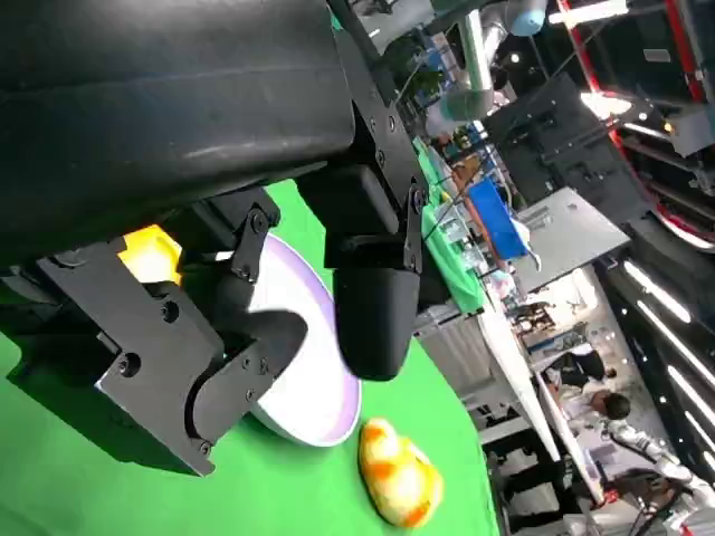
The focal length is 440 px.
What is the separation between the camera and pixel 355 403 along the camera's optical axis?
0.410 metres

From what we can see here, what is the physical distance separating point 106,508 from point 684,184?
6612mm

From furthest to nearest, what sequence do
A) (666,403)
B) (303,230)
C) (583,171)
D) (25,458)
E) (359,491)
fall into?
(666,403), (583,171), (303,230), (359,491), (25,458)

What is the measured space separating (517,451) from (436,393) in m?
2.967

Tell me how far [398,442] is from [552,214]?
148.4 centimetres

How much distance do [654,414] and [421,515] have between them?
5.870 m

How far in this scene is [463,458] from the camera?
2.294 feet

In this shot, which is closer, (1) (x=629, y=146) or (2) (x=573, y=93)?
(2) (x=573, y=93)

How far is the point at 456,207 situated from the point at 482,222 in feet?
0.273

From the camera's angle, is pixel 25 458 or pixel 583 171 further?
pixel 583 171

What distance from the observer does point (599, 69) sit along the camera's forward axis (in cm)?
572.8

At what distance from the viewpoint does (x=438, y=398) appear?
2.434 feet

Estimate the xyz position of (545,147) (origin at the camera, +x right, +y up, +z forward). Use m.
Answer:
(1.002, 0.673, 2.411)

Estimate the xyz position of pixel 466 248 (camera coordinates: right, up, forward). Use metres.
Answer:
(0.287, 0.059, 1.232)

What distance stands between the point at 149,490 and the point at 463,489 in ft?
1.711

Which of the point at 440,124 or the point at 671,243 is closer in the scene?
the point at 440,124

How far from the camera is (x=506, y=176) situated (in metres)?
2.542

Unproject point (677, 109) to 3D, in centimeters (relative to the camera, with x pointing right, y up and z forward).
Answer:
(337.2, 172.4, 466.9)

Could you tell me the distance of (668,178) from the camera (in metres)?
5.526

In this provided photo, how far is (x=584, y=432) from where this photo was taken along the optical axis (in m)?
3.247

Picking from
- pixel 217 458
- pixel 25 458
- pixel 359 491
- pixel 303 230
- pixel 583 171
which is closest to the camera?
pixel 25 458

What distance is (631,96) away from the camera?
18.447ft

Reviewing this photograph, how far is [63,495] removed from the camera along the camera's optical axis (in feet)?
0.620
